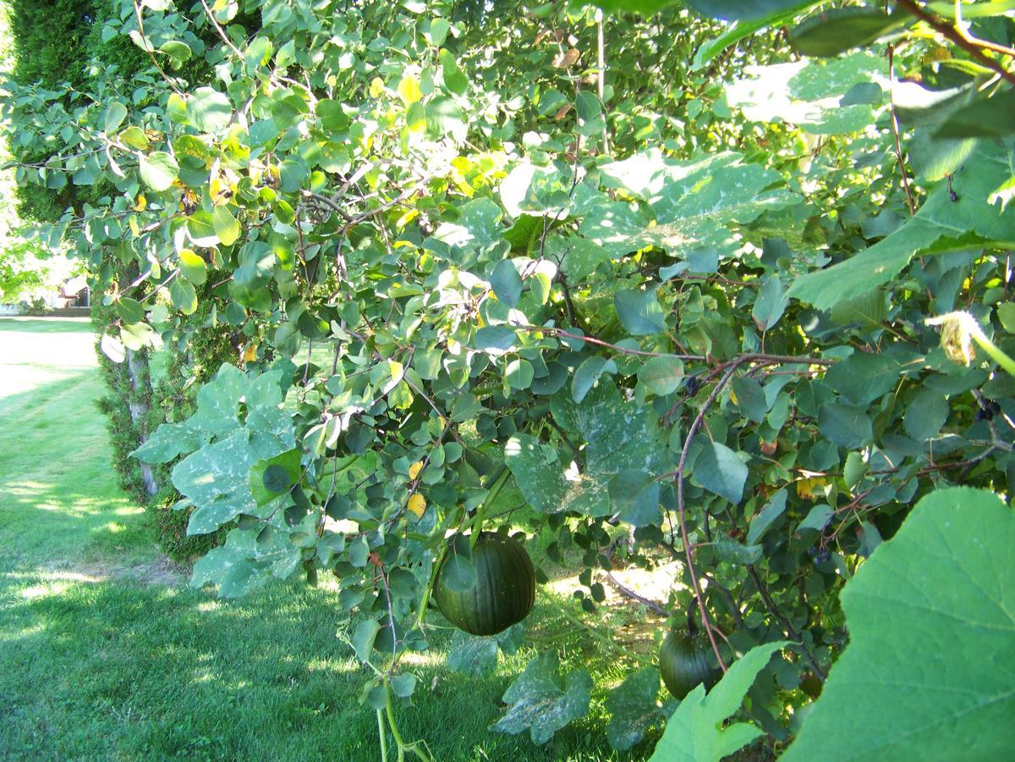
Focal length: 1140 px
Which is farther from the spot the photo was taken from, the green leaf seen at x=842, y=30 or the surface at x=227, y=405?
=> The more distant is the surface at x=227, y=405.
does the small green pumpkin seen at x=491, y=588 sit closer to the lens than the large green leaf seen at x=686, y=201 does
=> No
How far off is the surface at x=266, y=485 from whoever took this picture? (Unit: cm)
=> It's roughly 130.6 centimetres from the lens.
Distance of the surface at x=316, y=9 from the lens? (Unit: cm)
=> Roughly 233.8 centimetres.
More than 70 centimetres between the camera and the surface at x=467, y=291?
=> Yes
